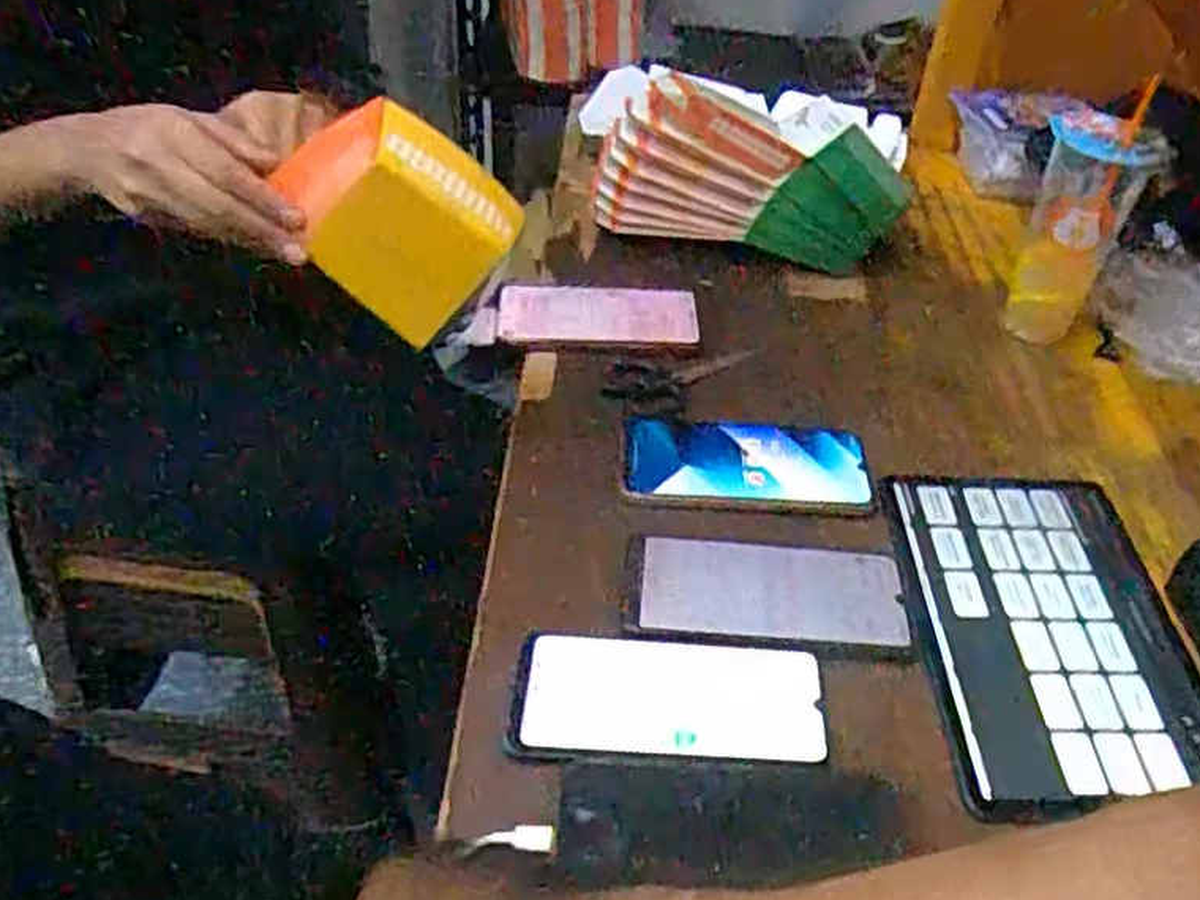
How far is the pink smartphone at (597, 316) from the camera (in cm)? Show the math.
Edges: (496, 315), (697, 317)
Physical span parallel to the image plane ≈ 15.5 cm
Apparent span = √((697 - 496)² + (317 - 315)²) = 201 px
Focal length ≈ 990 px
Distance from the camera = focal length · physical span / apparent span = 990 · 15.5 / 201 = 76.3 cm
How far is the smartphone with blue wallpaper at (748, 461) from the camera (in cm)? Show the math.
Edges: (624, 456), (868, 472)
Physical span parallel to the image plane ≈ 16.4 cm
Apparent span = √((868 - 624)² + (472 - 456)²) = 245 px
Distance from the camera = focal length · physical span / apparent span = 990 · 16.4 / 245 = 66.3 cm
